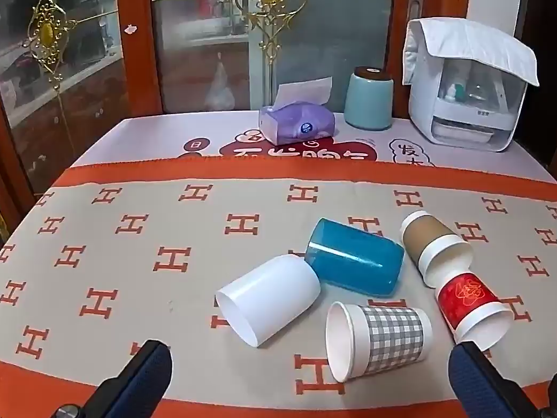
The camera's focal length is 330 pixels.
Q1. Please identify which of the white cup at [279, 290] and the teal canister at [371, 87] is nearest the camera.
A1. the white cup

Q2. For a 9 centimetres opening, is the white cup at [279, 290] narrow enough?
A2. yep

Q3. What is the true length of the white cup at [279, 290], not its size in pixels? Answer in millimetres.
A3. 100 millimetres

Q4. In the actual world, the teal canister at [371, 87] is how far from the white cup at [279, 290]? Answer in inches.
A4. 21.2 inches

